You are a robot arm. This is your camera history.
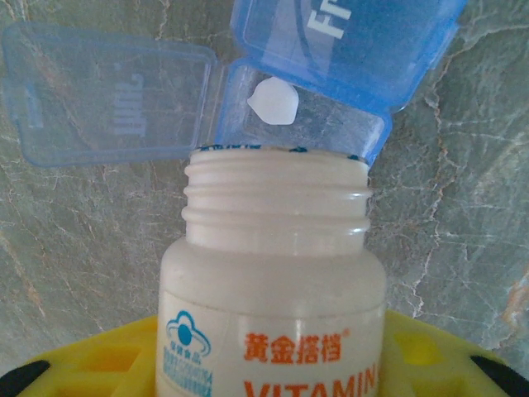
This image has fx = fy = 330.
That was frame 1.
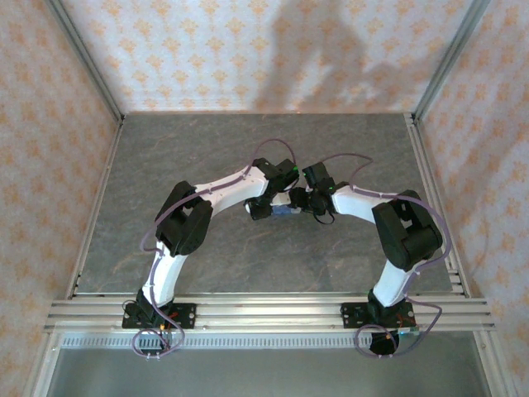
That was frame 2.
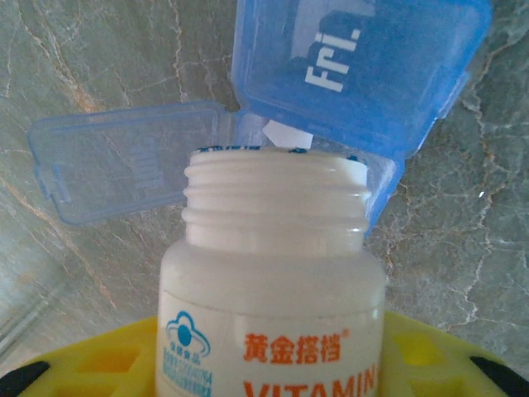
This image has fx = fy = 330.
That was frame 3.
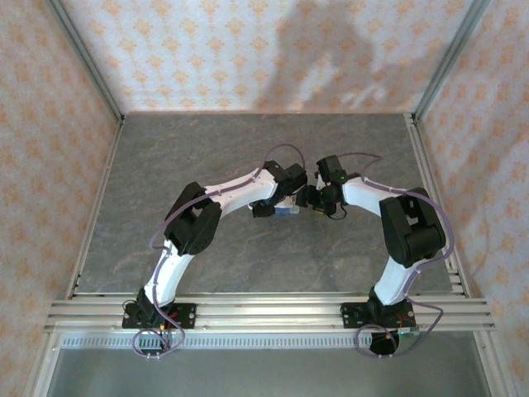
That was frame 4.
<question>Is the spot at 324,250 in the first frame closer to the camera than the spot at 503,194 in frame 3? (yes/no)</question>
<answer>Yes.</answer>
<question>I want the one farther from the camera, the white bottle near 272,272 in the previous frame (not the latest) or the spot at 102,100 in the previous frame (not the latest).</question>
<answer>The spot at 102,100 in the previous frame (not the latest).</answer>
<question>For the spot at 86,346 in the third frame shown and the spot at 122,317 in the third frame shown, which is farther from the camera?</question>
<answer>The spot at 122,317 in the third frame shown.</answer>
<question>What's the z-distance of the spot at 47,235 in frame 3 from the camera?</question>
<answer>About 21.5 centimeters.</answer>
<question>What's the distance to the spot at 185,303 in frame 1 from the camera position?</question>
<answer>About 6.1 centimeters.</answer>
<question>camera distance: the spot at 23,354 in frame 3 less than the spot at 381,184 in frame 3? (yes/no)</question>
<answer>No.</answer>
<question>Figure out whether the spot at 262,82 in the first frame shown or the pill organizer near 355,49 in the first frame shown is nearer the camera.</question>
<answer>The pill organizer near 355,49 in the first frame shown.</answer>
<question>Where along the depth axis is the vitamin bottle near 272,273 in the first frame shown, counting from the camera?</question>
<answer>About 5.8 centimeters.</answer>
